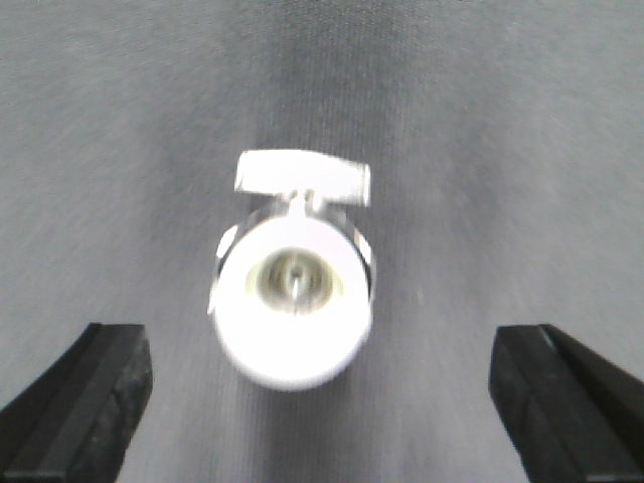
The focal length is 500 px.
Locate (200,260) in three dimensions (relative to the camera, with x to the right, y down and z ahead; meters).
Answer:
(-0.059, 0.017, 0.244)

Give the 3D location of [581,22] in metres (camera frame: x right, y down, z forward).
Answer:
(0.124, -0.097, 0.239)

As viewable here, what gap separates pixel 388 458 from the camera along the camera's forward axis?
243 millimetres

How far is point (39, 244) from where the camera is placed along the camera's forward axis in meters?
0.24

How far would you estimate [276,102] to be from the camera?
9.52 inches

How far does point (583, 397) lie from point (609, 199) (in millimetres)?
187

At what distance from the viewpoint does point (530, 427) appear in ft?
0.30

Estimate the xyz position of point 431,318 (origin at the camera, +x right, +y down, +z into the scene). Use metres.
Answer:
(0.054, 0.046, 0.245)

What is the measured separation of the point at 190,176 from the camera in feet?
0.80

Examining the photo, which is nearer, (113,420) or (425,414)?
(113,420)

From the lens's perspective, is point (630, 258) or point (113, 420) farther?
point (630, 258)

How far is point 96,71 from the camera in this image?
0.779 feet

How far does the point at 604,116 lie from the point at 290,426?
0.702 ft

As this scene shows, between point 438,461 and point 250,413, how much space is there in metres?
0.09

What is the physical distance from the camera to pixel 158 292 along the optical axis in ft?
0.81

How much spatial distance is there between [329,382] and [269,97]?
0.467 feet

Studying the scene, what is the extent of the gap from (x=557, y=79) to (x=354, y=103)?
0.320ft

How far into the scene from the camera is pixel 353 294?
0.584 ft

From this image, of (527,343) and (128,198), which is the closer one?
(527,343)

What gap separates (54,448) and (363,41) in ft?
0.70

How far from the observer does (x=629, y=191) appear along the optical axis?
0.24 m
